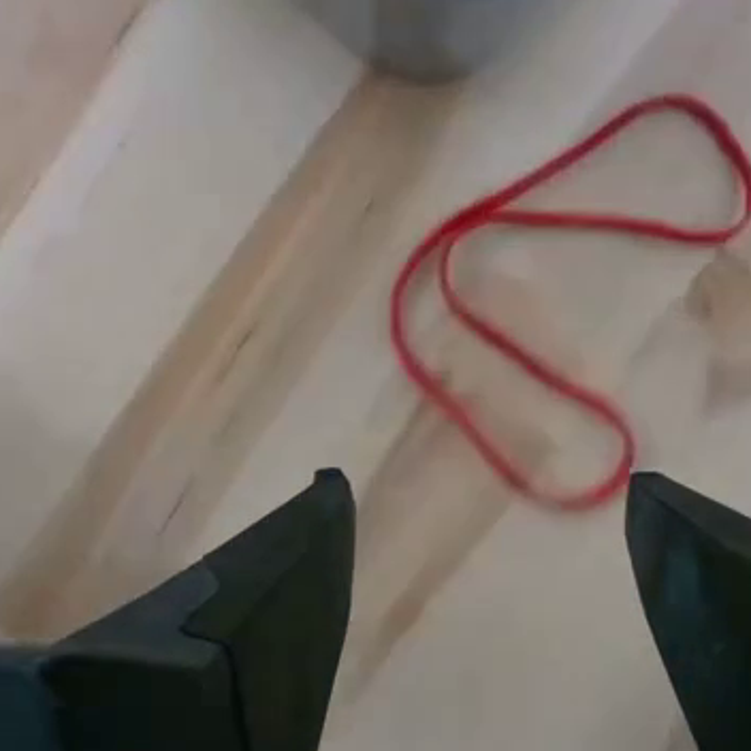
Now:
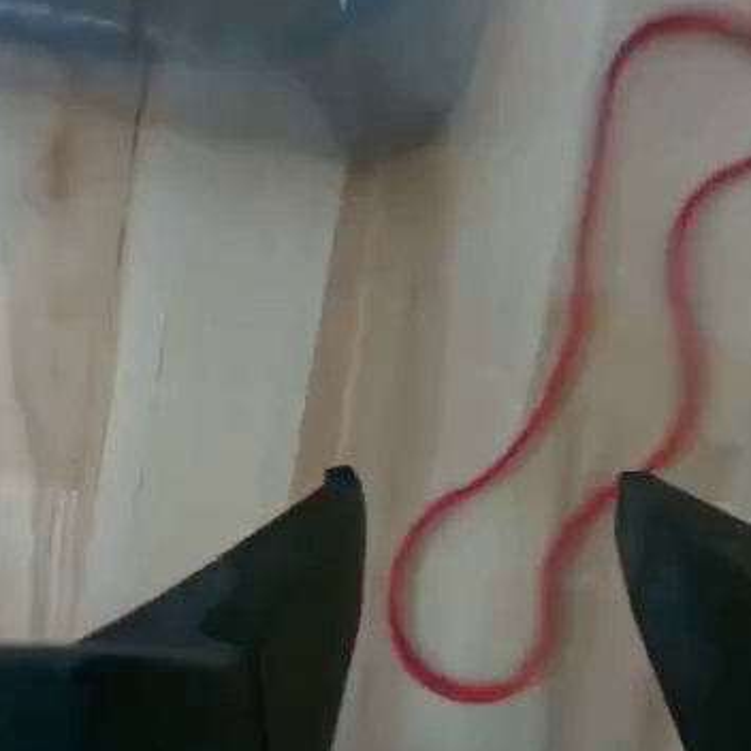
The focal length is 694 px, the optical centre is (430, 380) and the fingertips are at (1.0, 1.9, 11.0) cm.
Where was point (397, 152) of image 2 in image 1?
[412, 81]
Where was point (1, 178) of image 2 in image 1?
out of view
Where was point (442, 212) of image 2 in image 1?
[423, 151]
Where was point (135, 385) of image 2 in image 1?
[77, 166]
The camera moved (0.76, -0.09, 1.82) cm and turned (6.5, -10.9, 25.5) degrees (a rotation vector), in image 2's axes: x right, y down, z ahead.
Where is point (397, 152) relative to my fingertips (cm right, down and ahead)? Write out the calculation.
In image 1: (412, 81)
Lens distortion: small
With the camera's turn undone = (412, 81) rotated by (-6.5, 10.9, -25.5) degrees = (433, 176)
Shift in x = 433 - 397 = 36 px
Pixels from centre = 433 - 430 = 3 px
Depth = (focal length * move right - pixels from centre * move ahead) / shift = (694 * 0.76 - 3 * 1.82) / 36 = (527.44 - 5.46) / 36 = 521.98 / 36 = 14.5 cm
Right of the camera = (x - centre x) * depth / focal length = (397 - 430) * 14.5 / 694 = -0.7 cm
Down from the camera = (y - centre y) * depth / focal length = (152 - 380) * 14.5 / 694 = -4.8 cm
Offset = (right, down, depth) - fingertips = (-0.7, -4.8, 14.5) - (1.0, 1.9, 11.0) = (-1.7, -6.7, 3.5) cm
Between the fingers? no
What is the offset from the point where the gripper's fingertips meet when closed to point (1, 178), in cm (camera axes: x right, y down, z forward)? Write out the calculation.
In image 1: out of view, so can't triangulate
Depth ~ 15.3 cm
Right of the camera = (x - centre x) * depth / focal length = (1 - 430) * 15.3 / 694 = -9.5 cm
Down from the camera = (y - centre y) * depth / focal length = (178 - 380) * 15.3 / 694 = -4.5 cm
Offset = (right, down, depth) - fingertips = (-9.5, -4.5, 15.3) - (1.0, 1.9, 11.0) = (-10.5, -6.4, 4.3) cm
Between the fingers? no
